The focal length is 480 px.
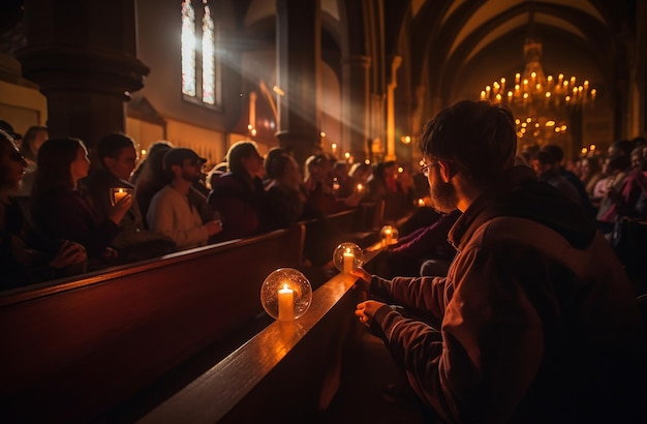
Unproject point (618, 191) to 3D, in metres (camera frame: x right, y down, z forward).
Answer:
(3.77, -0.26, 6.14)

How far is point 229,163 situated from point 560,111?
23884 mm

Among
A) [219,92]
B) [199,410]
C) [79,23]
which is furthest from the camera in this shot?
[219,92]

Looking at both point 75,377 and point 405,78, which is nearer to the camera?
point 75,377

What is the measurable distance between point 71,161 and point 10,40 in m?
8.24

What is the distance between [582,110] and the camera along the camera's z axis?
2419cm

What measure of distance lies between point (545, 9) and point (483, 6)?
3243 millimetres

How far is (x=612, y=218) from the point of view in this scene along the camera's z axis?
6375 millimetres

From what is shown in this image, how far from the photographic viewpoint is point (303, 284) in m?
2.01

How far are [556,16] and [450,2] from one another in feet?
27.1

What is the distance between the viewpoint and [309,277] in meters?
4.46

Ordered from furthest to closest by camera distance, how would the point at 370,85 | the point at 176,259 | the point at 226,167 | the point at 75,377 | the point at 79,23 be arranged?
the point at 370,85, the point at 226,167, the point at 79,23, the point at 176,259, the point at 75,377

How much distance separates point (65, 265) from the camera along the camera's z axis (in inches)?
104

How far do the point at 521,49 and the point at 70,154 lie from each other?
1108 inches

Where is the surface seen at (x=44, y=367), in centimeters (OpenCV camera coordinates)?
(-116, 65, 200)

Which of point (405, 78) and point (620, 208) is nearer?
point (620, 208)

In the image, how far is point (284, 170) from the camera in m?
4.89

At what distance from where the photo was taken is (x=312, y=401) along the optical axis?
8.32 ft

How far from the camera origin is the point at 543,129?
1590 centimetres

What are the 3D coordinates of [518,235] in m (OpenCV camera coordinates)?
(0.51, 0.06, 1.26)

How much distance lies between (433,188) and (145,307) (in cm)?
175

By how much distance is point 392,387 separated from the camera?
9.25ft
